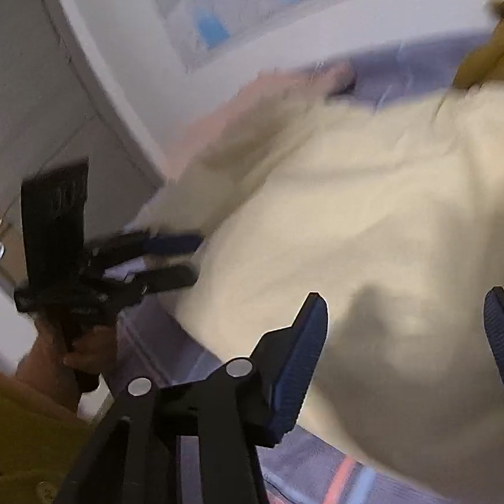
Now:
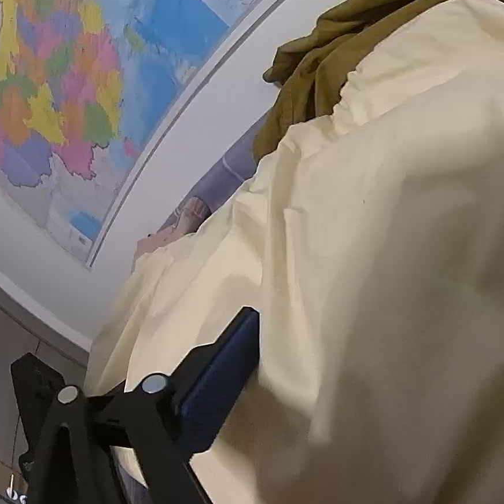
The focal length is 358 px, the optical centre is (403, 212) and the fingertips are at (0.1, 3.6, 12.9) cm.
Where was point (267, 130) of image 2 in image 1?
[487, 56]
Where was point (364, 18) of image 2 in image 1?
out of view
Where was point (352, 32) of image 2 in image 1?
out of view
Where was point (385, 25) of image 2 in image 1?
out of view
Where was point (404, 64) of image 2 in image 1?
out of view
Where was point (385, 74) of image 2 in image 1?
out of view
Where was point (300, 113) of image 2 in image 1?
out of view
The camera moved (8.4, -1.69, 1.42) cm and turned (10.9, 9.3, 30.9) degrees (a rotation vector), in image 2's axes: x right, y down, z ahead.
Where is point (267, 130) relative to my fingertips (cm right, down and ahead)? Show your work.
Same point in image 1: (487, 56)
Lens distortion: too large to triangulate
Estimated depth ≈ 31.0 cm
Right of the camera ≈ -12.6 cm
Down from the camera ≈ -7.6 cm
Offset = (right, down, depth) − fingertips = (-12.6, -7.6, 31.0) − (0.1, 3.6, 12.9) = (-12.7, -11.2, 18.1) cm
Between the fingers? no
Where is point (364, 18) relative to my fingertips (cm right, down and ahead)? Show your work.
Same point in image 1: out of view, so can't triangulate
Estimated depth ≈ 24.7 cm
Right of the camera ≈ -3.0 cm
Down from the camera ≈ -15.1 cm
Offset = (right, down, depth) − fingertips = (-3.0, -15.1, 24.7) − (0.1, 3.6, 12.9) = (-3.1, -18.7, 11.8) cm
Between the fingers? no
